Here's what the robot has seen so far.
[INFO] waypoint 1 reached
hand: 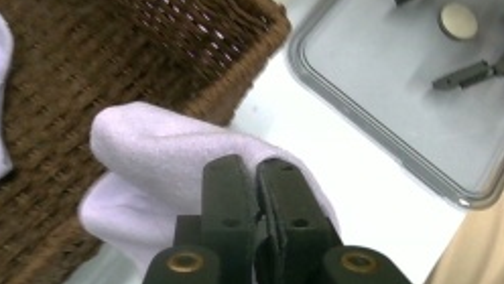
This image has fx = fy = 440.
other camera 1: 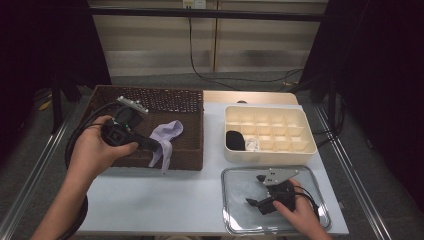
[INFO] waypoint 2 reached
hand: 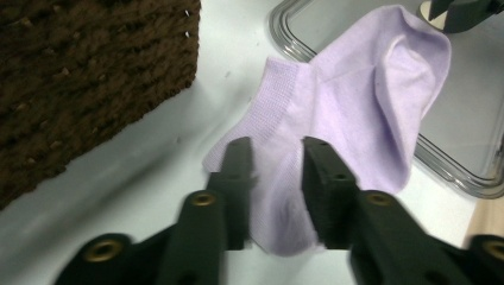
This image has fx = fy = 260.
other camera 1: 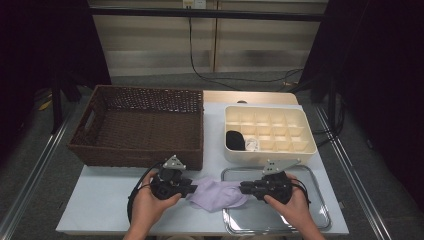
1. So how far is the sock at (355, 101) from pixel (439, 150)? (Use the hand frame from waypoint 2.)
Around 7.4 centimeters.
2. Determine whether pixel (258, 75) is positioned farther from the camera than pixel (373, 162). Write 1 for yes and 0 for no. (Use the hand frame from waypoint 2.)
1
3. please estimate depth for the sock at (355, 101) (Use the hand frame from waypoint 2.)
Around 15.2 centimeters.
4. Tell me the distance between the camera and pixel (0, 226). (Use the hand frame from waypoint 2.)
Around 10.7 centimeters.
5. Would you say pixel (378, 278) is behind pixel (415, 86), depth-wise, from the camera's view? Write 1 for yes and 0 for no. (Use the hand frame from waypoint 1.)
0
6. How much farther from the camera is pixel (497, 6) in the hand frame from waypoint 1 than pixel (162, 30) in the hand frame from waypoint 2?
33.1 centimeters.
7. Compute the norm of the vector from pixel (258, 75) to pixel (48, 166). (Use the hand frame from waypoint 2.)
Around 12.2 centimeters.
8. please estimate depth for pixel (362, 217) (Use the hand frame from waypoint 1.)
Around 32.8 centimeters.
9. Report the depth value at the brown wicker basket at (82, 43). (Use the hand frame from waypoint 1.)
Around 30.5 centimeters.
